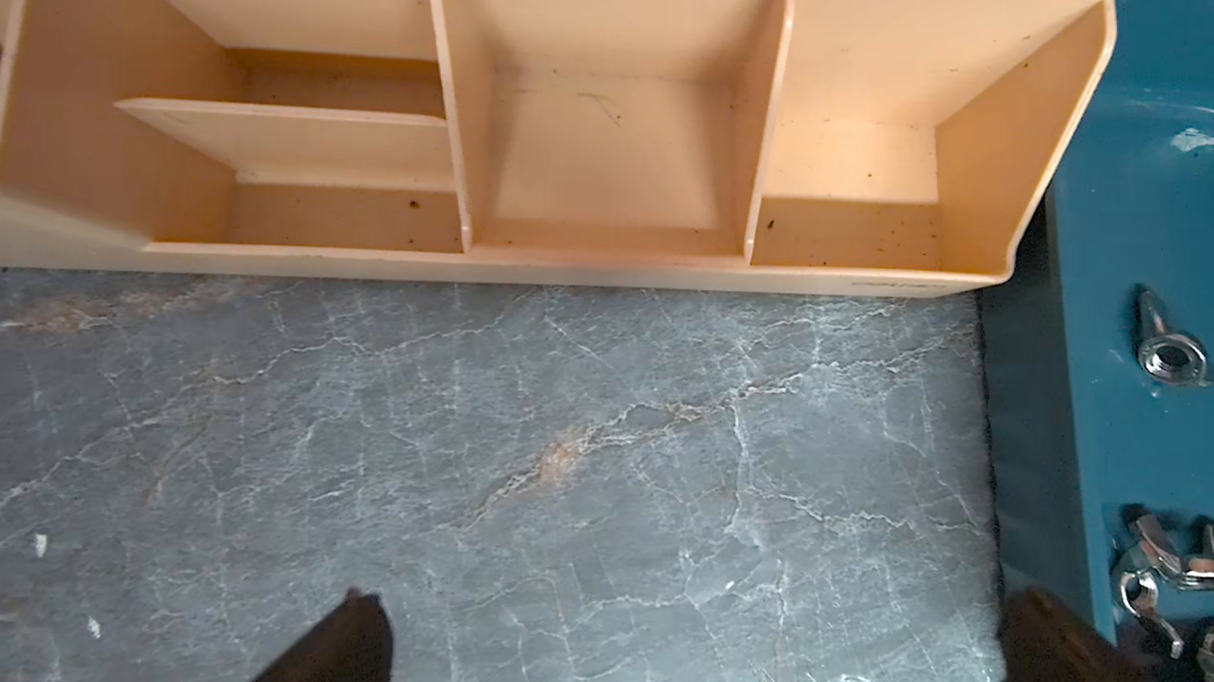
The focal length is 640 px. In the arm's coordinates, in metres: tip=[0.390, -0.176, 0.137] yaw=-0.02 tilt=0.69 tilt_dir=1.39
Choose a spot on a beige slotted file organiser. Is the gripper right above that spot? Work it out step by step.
Beige slotted file organiser: at (96, 81)
Going straight down, the gripper lands at: (646, 498)
Offset right in the picture ≈ -0.131 m
Offset up in the picture ≈ 0.097 m
Picture right, in the arm's axes = (cos(yaw), sin(yaw)) = (cos(-0.02), sin(-0.02)) = (1.000, -0.020)
Picture up, in the arm's axes = (-sin(yaw), cos(yaw)) = (0.020, 1.000)
Move = offset right * picture right + offset up * picture up = -0.131 * (1.000, -0.020) + 0.097 * (0.020, 1.000) = (-0.129, 0.100) m
Goal = tip + move = (0.390, -0.176) + (-0.129, 0.100) = (0.261, -0.076) m
Length of the move = sqrt((-0.129)^2 + 0.100^2) = 0.163 m
Lined up (within 0.02 m)? 0.163 >= 0.02, so no
